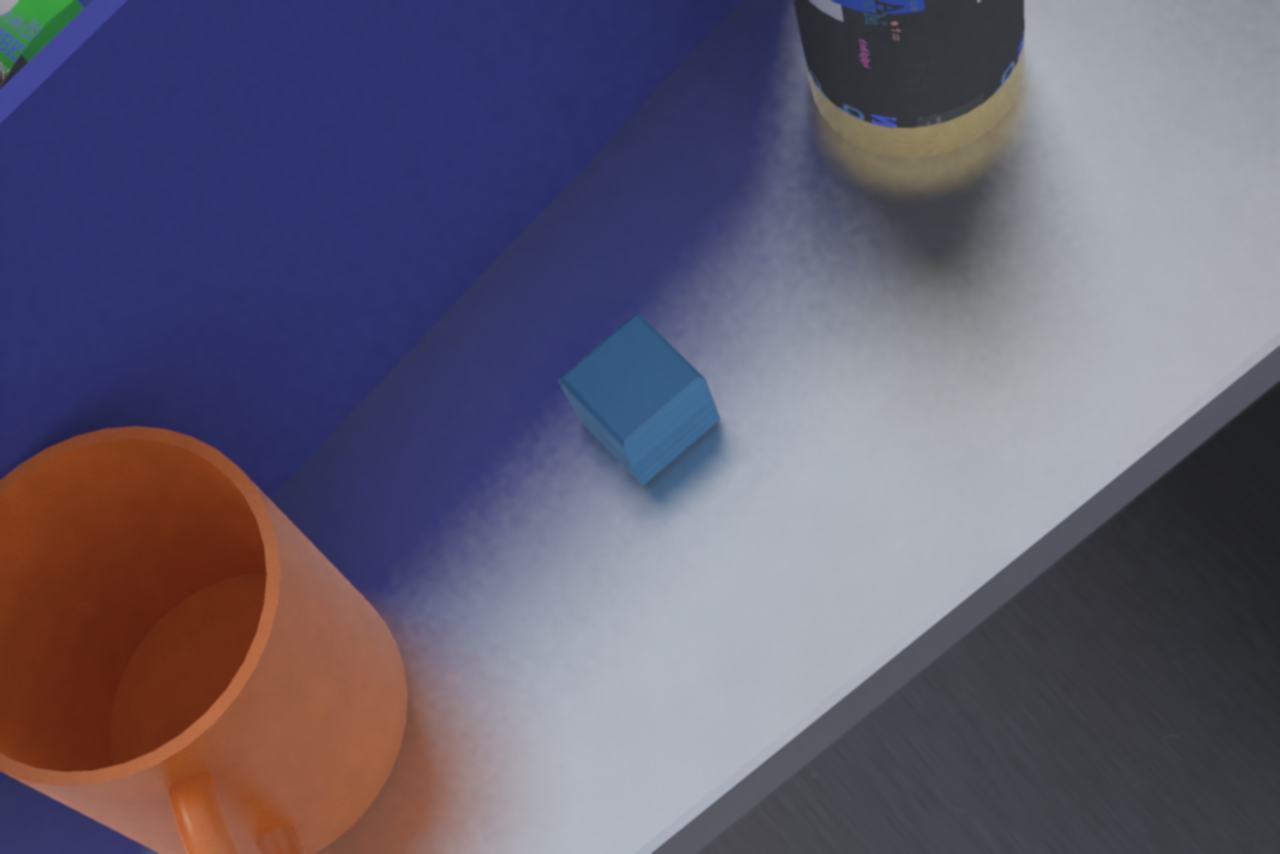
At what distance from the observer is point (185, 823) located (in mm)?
409

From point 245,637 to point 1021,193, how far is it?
23.5cm

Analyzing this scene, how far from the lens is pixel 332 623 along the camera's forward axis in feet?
1.46

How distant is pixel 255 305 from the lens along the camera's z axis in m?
0.47

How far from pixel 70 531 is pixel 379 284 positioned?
10.2 cm

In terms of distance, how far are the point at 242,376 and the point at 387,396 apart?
0.185ft

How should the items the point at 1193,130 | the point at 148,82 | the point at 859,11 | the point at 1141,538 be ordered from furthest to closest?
the point at 1141,538
the point at 1193,130
the point at 859,11
the point at 148,82

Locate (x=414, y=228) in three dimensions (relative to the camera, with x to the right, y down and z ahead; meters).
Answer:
(-0.058, -0.051, 0.507)

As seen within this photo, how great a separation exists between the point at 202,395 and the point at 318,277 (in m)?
0.04

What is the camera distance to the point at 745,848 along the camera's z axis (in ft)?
3.96

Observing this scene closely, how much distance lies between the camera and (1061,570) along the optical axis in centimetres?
124.0

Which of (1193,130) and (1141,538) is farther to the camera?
(1141,538)

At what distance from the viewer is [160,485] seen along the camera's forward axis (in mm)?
461

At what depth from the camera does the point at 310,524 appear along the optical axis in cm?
52.3

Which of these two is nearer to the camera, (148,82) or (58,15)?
(148,82)

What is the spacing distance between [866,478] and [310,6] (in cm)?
18.1

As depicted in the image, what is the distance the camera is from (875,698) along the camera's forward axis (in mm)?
496

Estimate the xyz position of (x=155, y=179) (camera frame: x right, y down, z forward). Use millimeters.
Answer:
(-104, -53, 422)

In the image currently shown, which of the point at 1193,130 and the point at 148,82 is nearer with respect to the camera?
the point at 148,82

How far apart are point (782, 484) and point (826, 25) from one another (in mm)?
116

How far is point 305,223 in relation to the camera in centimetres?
47.1

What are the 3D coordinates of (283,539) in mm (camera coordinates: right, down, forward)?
(-77, 24, 426)

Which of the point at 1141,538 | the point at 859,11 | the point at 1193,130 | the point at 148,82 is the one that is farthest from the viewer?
the point at 1141,538
